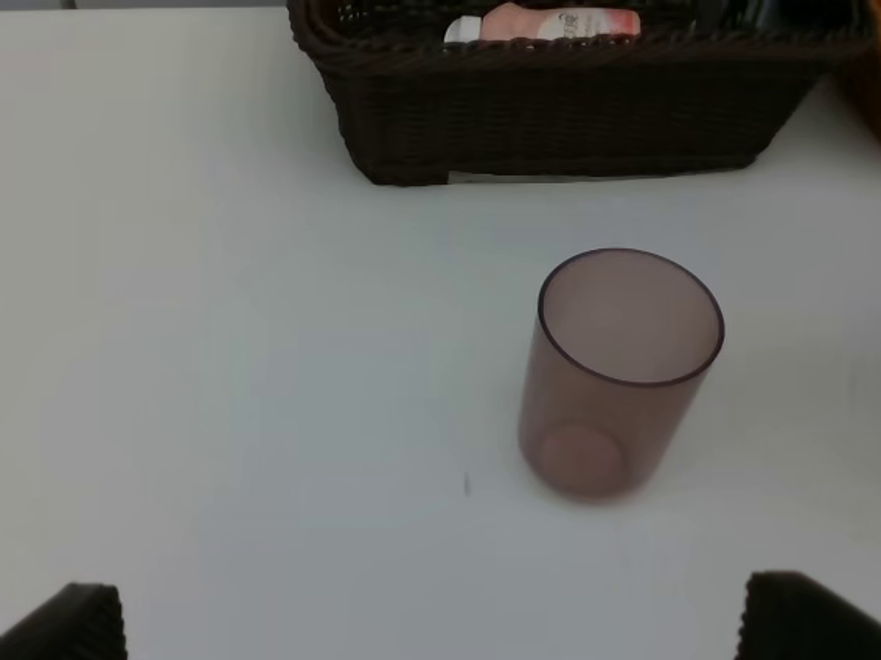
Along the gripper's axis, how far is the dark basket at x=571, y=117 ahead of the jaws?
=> Depth-wise, along the approach, the dark basket lies in front of the fingers by 0.406m.
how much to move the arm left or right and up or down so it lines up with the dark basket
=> The sideways and vertical offset from the gripper's axis to the dark basket is 0.085m right and 0.008m up.
